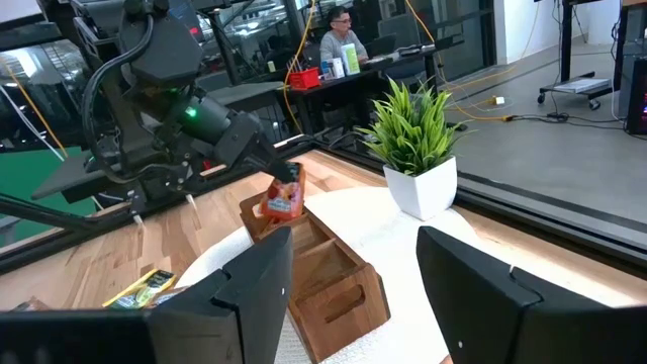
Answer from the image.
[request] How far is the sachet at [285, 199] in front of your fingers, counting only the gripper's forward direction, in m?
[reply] 0.285 meters
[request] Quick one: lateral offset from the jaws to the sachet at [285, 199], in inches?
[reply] 2.6 inches left
